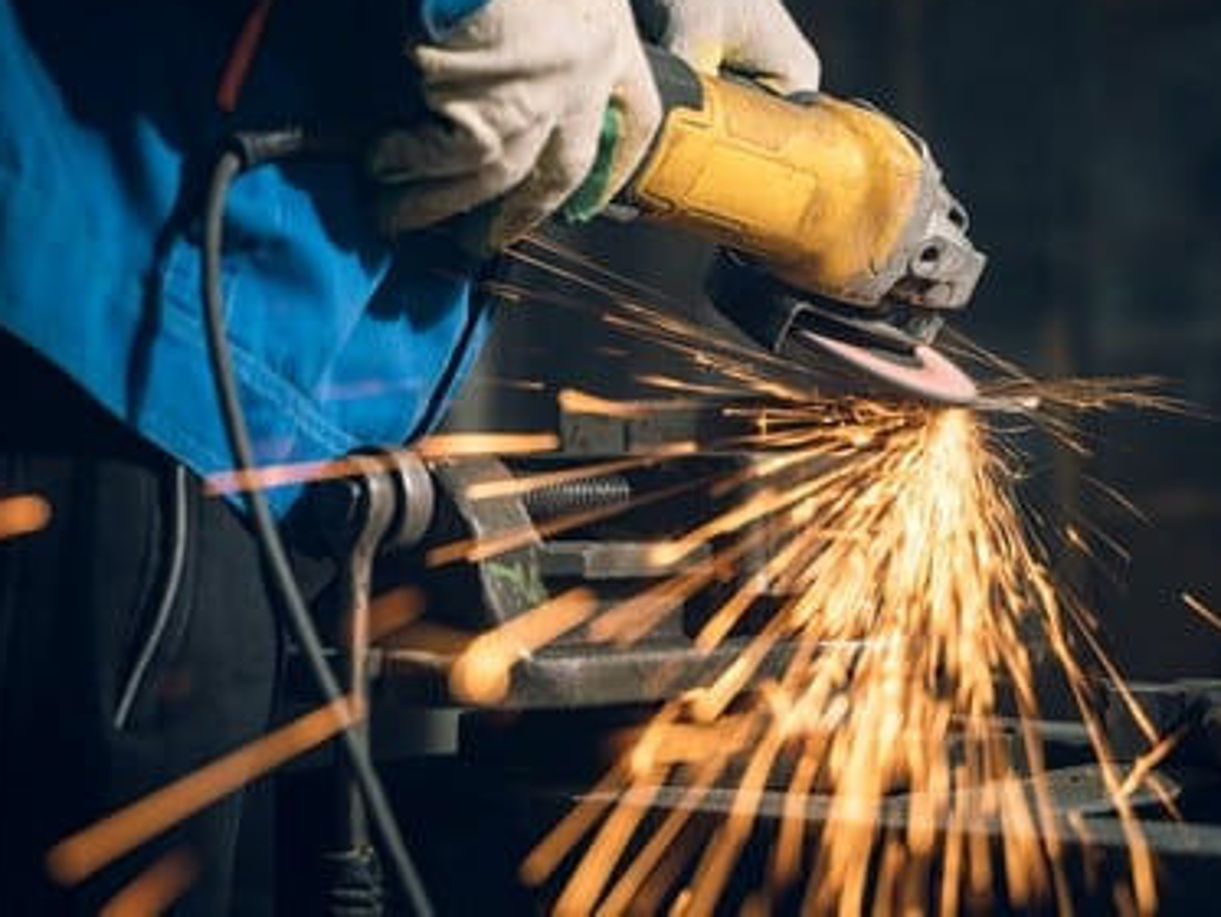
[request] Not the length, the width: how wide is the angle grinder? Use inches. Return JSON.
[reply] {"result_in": 5.0}
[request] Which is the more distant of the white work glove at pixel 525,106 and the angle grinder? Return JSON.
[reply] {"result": "angle grinder"}
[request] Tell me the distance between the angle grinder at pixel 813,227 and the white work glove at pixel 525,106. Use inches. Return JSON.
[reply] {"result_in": 11.4}
